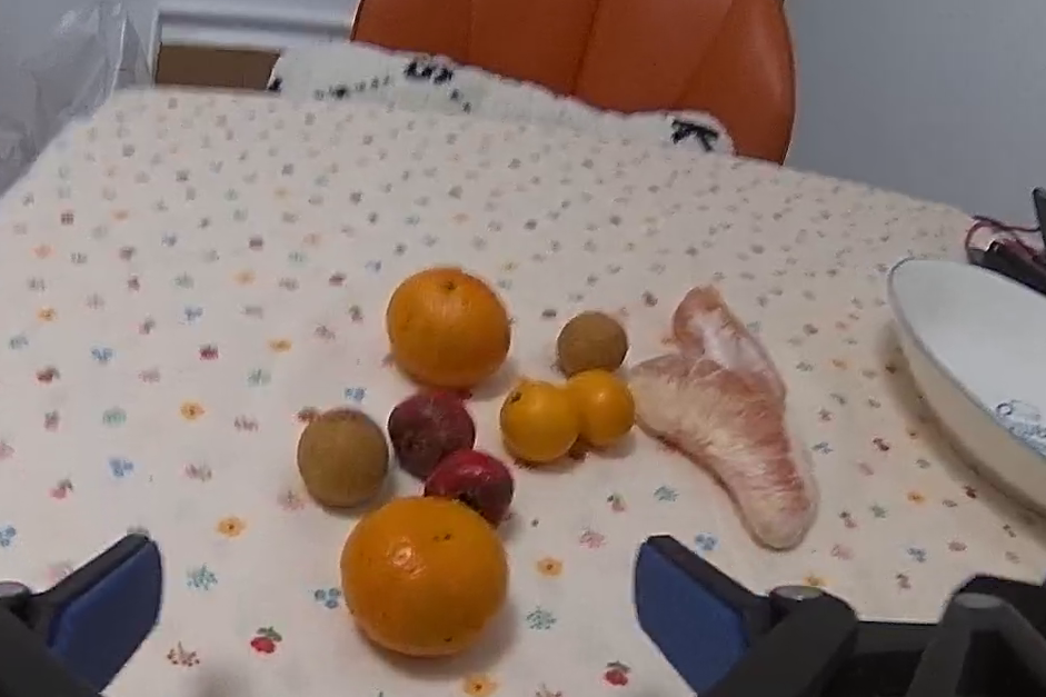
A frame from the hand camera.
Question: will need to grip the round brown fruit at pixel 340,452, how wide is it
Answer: 25mm

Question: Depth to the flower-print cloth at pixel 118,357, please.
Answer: 274mm

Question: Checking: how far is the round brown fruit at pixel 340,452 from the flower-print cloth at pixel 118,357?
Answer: 99mm

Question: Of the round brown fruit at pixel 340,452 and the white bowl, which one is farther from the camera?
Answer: the white bowl

